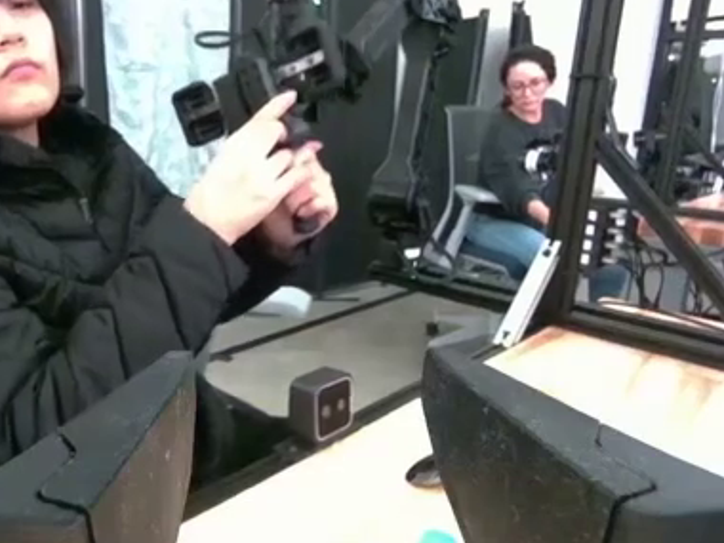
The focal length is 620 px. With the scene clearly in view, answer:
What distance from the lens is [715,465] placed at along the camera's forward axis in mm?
539

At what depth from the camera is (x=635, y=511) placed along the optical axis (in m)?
0.061

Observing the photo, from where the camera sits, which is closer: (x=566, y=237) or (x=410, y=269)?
(x=566, y=237)

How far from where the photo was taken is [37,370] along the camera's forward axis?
0.456 m

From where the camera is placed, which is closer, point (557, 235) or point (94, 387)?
point (94, 387)

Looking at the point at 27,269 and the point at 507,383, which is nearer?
the point at 507,383

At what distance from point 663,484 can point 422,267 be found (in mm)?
941

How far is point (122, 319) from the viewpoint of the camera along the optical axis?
1.580 feet

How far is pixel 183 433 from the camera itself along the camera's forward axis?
9.1 cm

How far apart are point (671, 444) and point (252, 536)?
373 millimetres

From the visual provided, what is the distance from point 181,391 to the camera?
88 mm

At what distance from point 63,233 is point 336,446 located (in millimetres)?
308

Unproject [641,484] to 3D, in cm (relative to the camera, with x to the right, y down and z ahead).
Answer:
(2.7, 2.1, 6.6)

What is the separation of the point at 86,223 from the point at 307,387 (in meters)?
0.270

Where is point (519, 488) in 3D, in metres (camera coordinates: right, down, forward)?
(0.019, 0.027, 0.079)

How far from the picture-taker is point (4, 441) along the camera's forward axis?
0.437 meters

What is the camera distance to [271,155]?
527 millimetres

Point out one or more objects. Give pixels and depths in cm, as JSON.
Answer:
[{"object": "black jacket", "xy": [20, 265], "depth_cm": 48.4}]
